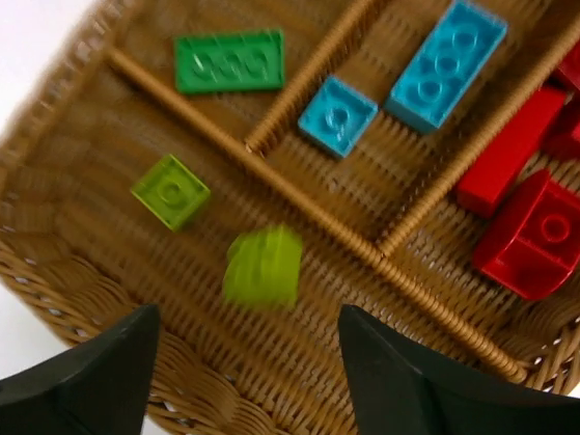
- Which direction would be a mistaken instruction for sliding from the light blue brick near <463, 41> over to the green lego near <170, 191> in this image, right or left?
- Right.
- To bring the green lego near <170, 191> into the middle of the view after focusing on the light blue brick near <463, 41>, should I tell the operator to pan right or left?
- Left.
